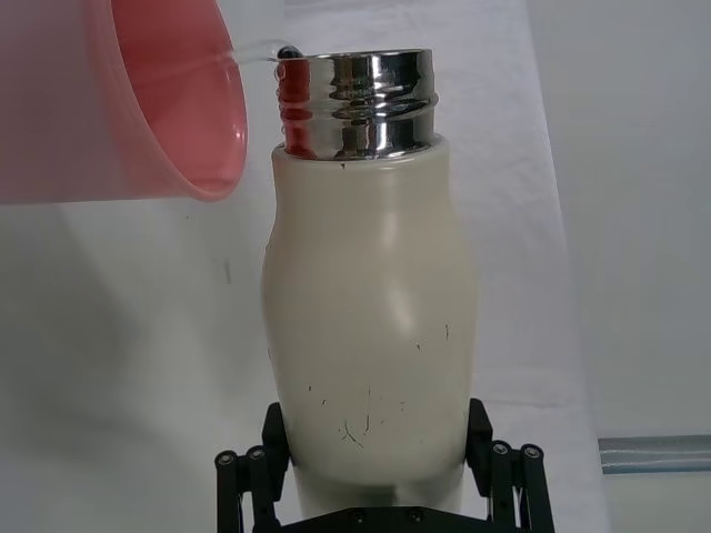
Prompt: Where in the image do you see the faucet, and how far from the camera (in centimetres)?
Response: No faucet in view, so I can't say.

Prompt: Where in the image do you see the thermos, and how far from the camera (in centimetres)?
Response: 372,322, 12.0 cm

